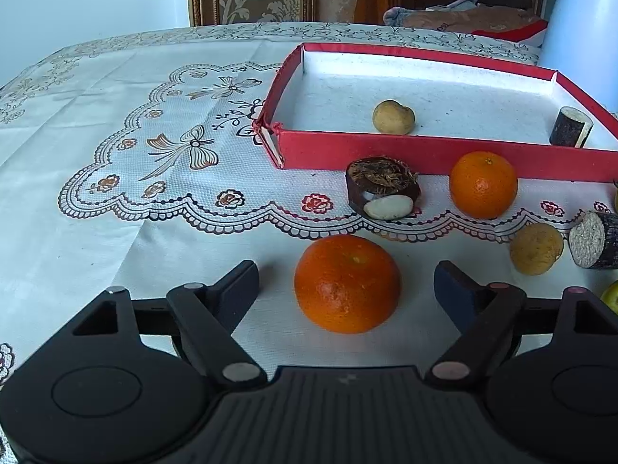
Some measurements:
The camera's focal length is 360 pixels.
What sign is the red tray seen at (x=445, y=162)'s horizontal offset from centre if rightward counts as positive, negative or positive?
positive

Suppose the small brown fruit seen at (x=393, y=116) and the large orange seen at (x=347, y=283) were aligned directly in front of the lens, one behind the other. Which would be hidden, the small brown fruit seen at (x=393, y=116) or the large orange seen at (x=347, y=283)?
the small brown fruit

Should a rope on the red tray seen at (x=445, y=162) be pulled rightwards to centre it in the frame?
no

